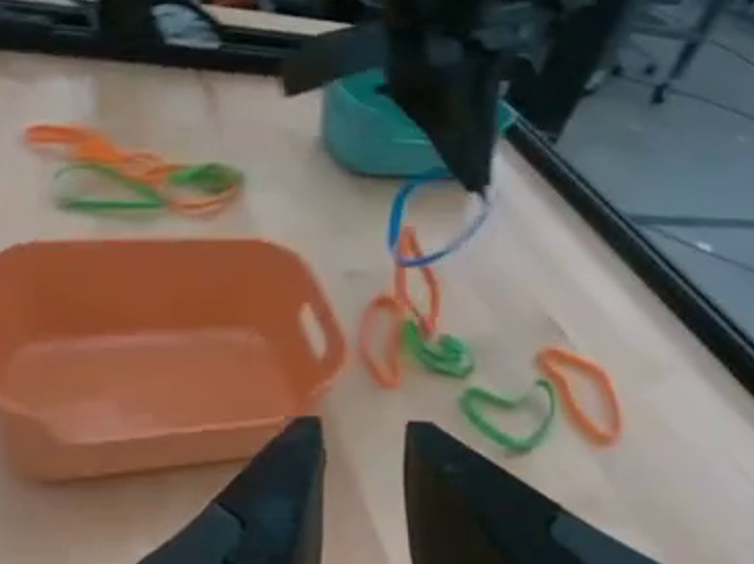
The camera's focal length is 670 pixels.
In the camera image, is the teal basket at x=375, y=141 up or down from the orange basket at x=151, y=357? Up.
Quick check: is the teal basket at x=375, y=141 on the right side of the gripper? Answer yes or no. Yes.
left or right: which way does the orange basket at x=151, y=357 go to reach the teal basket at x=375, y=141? Right.
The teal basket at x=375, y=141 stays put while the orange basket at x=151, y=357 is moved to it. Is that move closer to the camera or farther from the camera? Farther.
